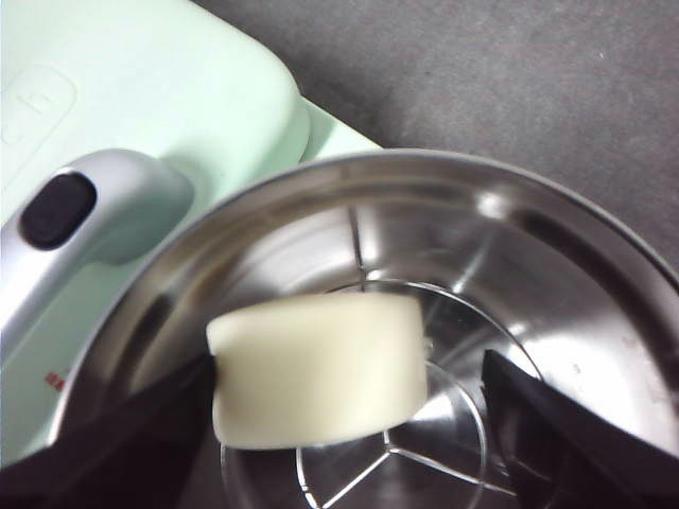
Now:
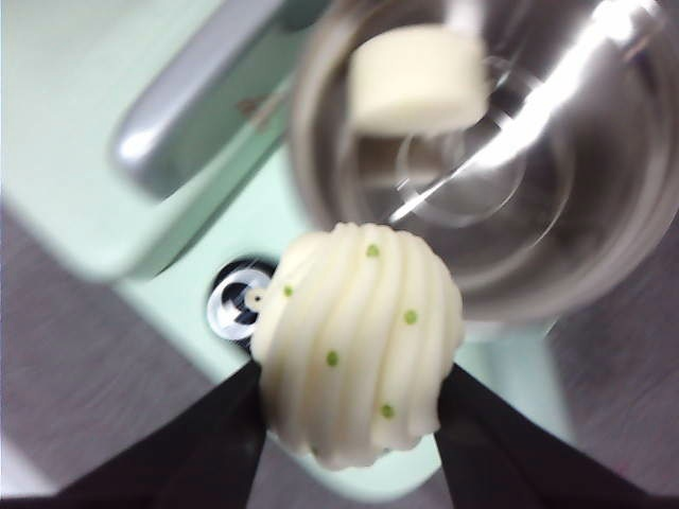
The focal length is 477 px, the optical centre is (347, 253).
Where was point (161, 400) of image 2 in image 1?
out of view
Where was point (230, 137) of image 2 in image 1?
[39, 430]
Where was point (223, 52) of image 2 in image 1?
out of view
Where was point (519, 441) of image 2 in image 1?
on the gripper
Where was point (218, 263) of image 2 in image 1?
out of view
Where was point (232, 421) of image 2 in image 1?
on the gripper
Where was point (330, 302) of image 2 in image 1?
out of view
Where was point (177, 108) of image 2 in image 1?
out of view
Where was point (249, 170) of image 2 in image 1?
hidden
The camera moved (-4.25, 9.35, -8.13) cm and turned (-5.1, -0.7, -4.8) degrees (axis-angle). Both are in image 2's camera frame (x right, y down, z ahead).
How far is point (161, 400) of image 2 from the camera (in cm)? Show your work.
In image 1: out of view, so can't triangulate
Estimated depth ≈ 31.9 cm
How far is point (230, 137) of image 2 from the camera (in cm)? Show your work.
In image 1: (39, 430)
Lens distortion: small
Without the rotation = (39, 430) rotated by (5.1, 0.7, 4.8) degrees = (43, 357)
Disparity in y = 357 - 137 = 220 px
Pixels from centre = 357 - 253 = 104 px
Depth = (focal length × move down - pixels from centre × move ahead) / disparity = (477 × 9.35 - 104 × (-8.13)) / 220 = (4459.95 - (-845.52)) / 220 = 5305.47 / 220 = 24.1 cm
